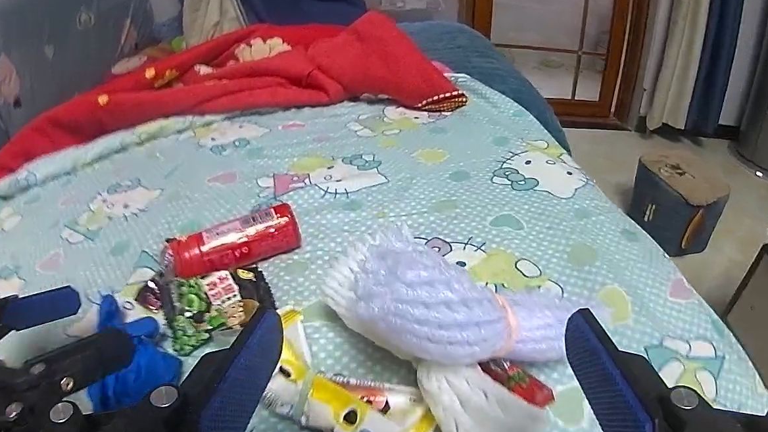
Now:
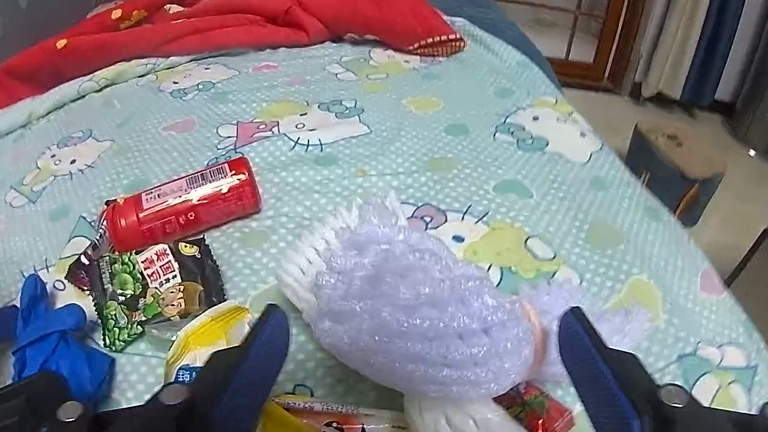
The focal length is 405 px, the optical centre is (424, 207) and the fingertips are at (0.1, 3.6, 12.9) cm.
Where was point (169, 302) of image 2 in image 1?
[231, 315]
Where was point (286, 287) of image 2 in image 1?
[327, 297]
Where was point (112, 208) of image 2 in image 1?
[176, 244]
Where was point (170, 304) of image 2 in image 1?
[232, 316]
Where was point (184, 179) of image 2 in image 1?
[237, 221]
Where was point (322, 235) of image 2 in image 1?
[354, 257]
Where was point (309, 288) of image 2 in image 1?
[347, 291]
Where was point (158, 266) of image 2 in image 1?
[221, 288]
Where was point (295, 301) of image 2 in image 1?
[334, 306]
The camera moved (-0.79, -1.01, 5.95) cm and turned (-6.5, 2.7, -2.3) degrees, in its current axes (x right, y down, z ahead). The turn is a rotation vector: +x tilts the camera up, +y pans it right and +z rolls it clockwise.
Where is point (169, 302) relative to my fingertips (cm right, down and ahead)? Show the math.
Match in image 1: (231, 315)
Lens distortion: too large to triangulate
Depth by eye ~ 16.3 cm
Right of the camera ~ -12.3 cm
Down from the camera ~ 4.6 cm
Offset = (right, down, depth) - fingertips = (-12.3, 4.6, 16.3) - (0.1, 3.6, 12.9) = (-12.4, 1.0, 3.4) cm
Would the fingertips close on that exact spot? no
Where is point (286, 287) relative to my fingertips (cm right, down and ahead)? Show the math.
Match in image 1: (327, 297)
Lens distortion: small
With the camera's turn undone = (327, 297) rotated by (6.5, -2.7, 2.3) degrees = (306, 246)
Disparity in y = 246 - 287 = -41 px
Pixels from centre = 246 - 207 = 39 px
Depth = (focal length * move down - pixels from centre * move ahead) / disparity = (405 * (-1.01) - 39 * 5.95) / (-41) = (-409.05 - 232.05) / (-41) = -641.1 / (-41) = 15.6 cm
Right of the camera ~ -5.6 cm
Down from the camera ~ 3.2 cm
Offset = (right, down, depth) - fingertips = (-5.6, 3.2, 15.6) - (0.1, 3.6, 12.9) = (-5.7, -0.4, 2.7) cm
Would the fingertips close on that exact spot? no
